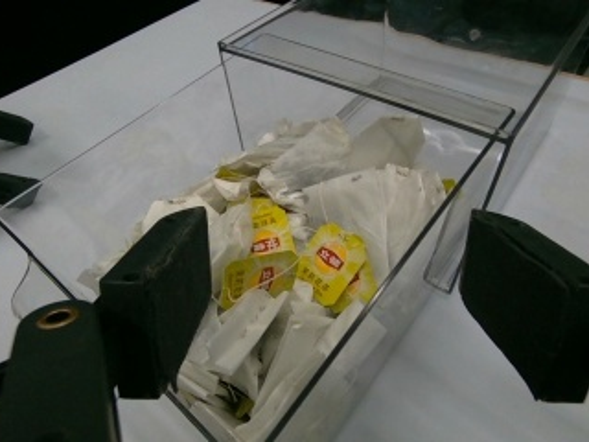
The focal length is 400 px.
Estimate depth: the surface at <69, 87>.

0.432 meters.

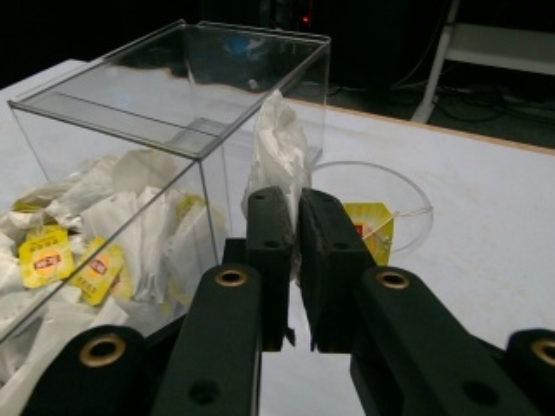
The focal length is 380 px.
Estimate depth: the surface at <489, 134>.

1.604 meters.

